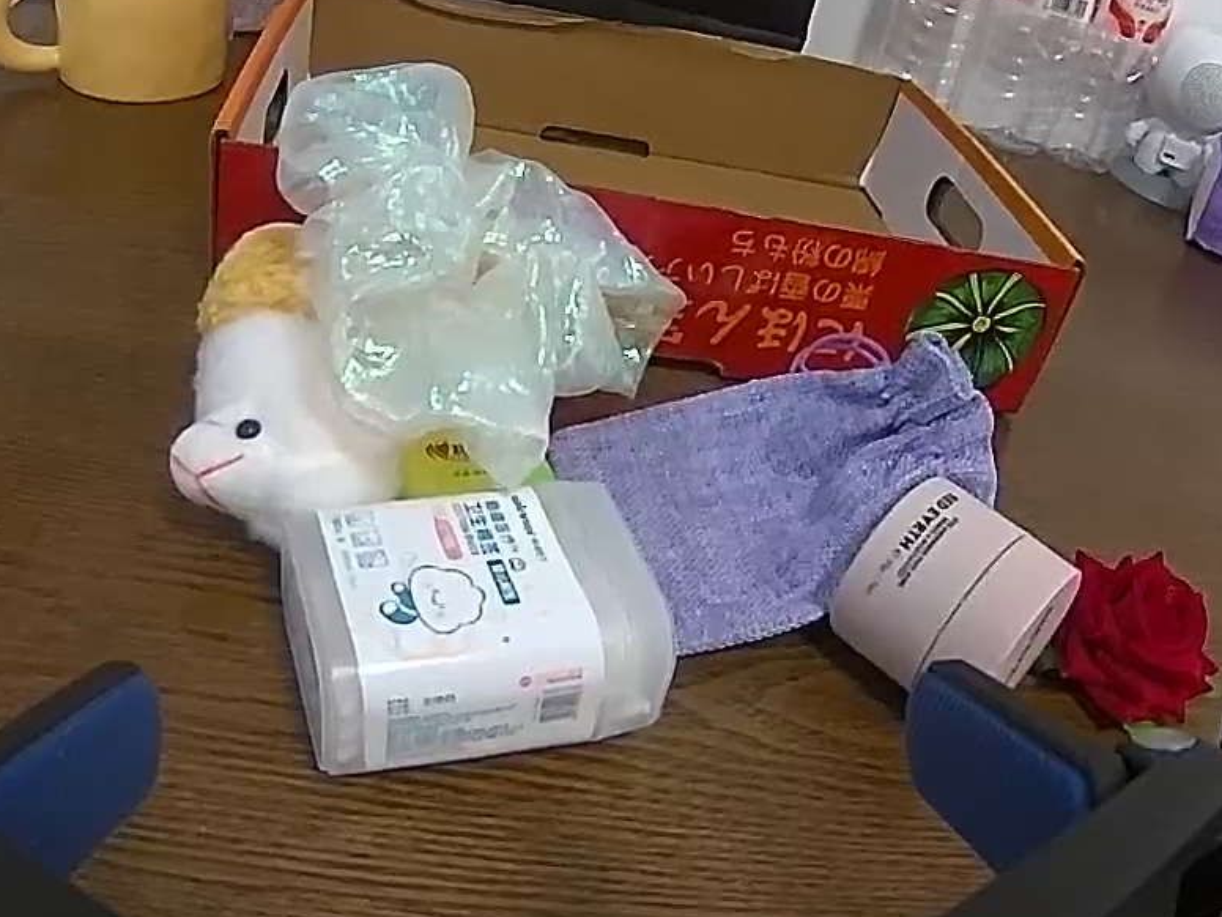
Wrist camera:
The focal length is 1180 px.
- estimated width of the white plastic container near x=488, y=621: 0.087 metres
- distance from camera to the cardboard box near x=865, y=259: 0.411 metres
